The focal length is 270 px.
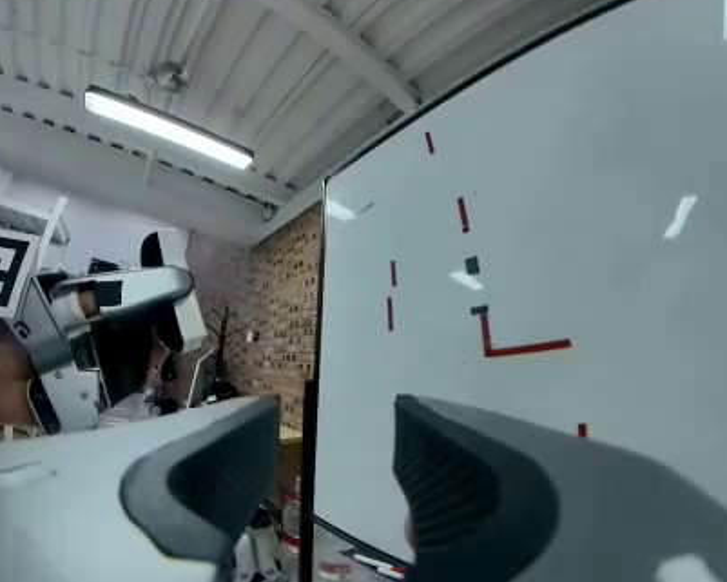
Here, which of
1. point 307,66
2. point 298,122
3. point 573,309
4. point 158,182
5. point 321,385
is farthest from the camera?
point 158,182

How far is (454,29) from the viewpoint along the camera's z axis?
1.17 m

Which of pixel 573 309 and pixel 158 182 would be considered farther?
pixel 158 182

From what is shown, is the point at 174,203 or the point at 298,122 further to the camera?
the point at 174,203

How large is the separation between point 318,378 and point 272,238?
2.30 m

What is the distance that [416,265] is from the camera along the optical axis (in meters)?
0.49

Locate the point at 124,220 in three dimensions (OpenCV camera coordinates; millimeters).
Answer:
(-5406, -1502, 4698)

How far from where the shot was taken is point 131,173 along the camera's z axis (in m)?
1.90

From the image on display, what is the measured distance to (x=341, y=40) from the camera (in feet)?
3.67

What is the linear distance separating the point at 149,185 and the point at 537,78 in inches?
116.16

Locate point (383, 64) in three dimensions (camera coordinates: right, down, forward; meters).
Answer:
(0.156, -1.379, 1.353)

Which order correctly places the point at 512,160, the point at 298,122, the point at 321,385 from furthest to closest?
the point at 298,122 → the point at 321,385 → the point at 512,160

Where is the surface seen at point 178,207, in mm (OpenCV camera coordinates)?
(-1831, -805, 2264)

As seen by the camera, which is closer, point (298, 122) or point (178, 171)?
point (298, 122)

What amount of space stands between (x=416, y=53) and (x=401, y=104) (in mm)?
342

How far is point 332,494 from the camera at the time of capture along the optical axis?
0.51 m

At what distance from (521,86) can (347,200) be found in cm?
46.5

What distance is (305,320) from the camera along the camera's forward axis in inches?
76.55

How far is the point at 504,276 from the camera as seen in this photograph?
38.0 centimetres

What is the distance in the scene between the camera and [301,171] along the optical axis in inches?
95.82

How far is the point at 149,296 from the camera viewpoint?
171 mm

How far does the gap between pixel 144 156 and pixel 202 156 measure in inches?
27.85

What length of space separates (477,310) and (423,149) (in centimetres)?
35.2
